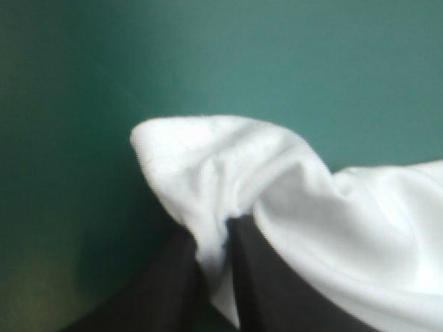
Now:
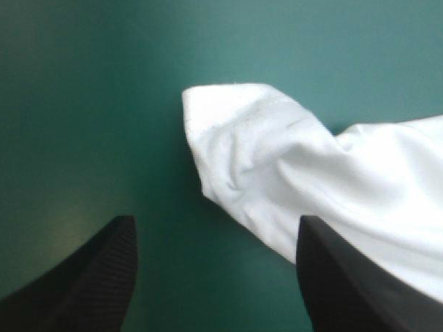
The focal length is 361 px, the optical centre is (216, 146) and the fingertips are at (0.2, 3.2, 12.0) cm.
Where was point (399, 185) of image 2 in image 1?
[408, 244]
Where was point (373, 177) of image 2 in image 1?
[375, 232]
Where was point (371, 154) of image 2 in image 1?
[372, 204]
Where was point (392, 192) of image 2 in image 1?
[399, 254]
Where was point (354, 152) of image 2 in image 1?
[353, 198]
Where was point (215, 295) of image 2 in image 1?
out of view
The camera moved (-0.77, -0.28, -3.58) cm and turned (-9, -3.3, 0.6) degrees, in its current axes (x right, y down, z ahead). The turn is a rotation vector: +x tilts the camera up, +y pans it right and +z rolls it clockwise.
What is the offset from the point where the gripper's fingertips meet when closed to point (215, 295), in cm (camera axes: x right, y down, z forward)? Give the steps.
In image 1: out of view, so can't triangulate
Depth by eye ≈ 18.4 cm
Right of the camera = (x − centre x) × depth / focal length = (215 − 216) × 18.4 / 361 = -0.1 cm
Down from the camera = (y − centre y) × depth / focal length = (295 − 146) × 18.4 / 361 = 7.6 cm
Offset = (right, down, depth) − fingertips = (-0.1, 7.6, 18.4) − (0.2, 3.2, 12.0) = (-0.3, 4.4, 6.4) cm
If I closed now, would that point be between the fingertips? no
